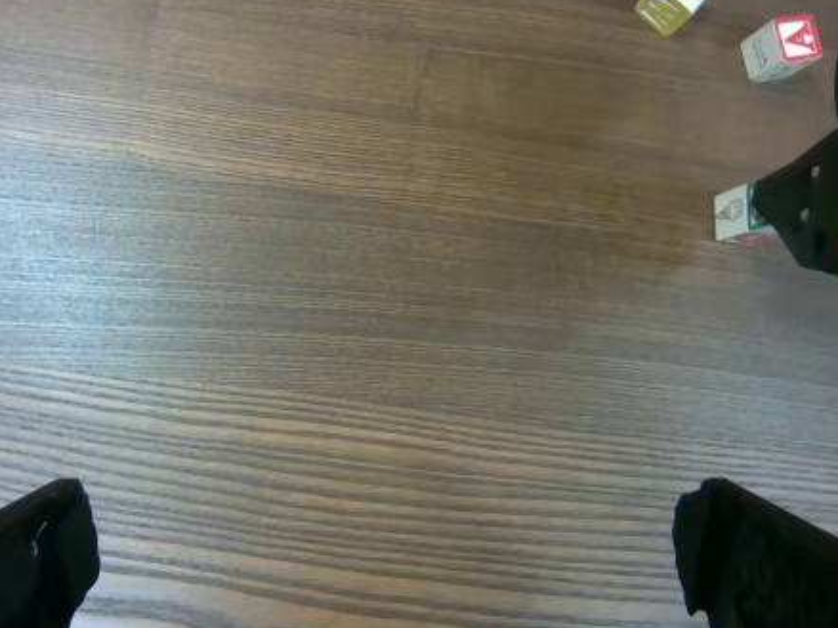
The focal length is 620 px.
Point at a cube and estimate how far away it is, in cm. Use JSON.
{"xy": [783, 46], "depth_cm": 39.1}
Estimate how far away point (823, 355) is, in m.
0.400
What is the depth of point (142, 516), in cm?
33.3
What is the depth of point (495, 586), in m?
0.353
